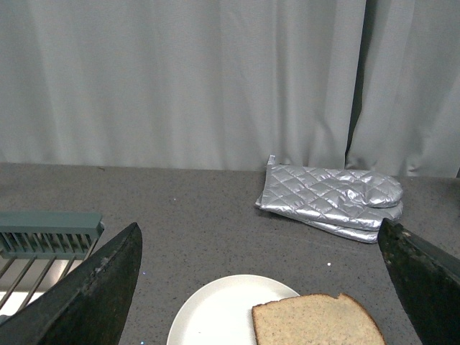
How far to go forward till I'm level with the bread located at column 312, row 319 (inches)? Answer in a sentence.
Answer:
The fingertips would come level with the bread located at column 312, row 319 after a forward move of 4.8 in.
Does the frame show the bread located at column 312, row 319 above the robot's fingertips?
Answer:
No.
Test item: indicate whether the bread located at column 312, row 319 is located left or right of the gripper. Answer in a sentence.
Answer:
Compared with the jaws, the bread located at column 312, row 319 is off to the right.
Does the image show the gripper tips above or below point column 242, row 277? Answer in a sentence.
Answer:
In the image, the gripper tips are above point column 242, row 277.
